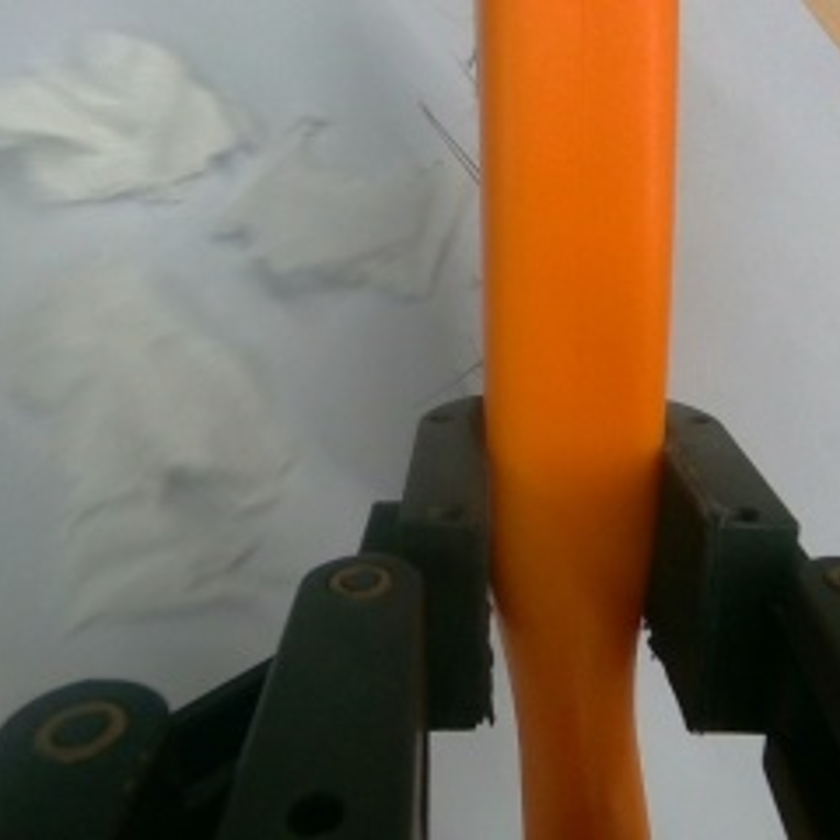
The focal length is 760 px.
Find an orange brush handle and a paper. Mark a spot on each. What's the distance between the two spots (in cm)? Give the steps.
Orange brush handle: pixel (575, 54), depth ≈ 8.0 cm
Paper: pixel (113, 127), depth ≈ 16.7 cm
Gap across the image ≈ 9.6 cm
Depth gap = 16.7 − 8.0 = 8.7 cm
Total distance = √(gap across the image² + depth gap²) = √(9.6² + 8.7²) = 13.0 cm
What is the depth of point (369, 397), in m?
0.178
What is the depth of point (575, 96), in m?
0.081
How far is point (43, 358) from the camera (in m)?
0.164
